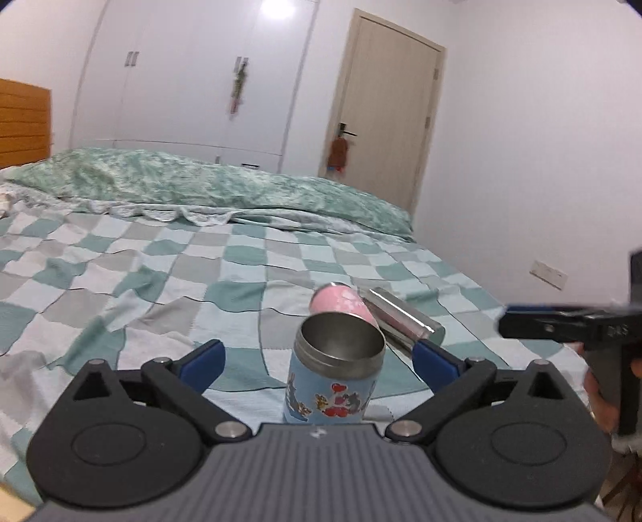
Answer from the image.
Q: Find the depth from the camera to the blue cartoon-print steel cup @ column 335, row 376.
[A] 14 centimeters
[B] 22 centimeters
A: B
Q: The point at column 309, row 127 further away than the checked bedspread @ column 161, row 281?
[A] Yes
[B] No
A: A
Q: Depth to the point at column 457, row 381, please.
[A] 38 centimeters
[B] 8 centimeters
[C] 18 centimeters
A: B
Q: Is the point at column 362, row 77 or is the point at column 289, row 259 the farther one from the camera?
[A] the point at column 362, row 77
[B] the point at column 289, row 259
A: A
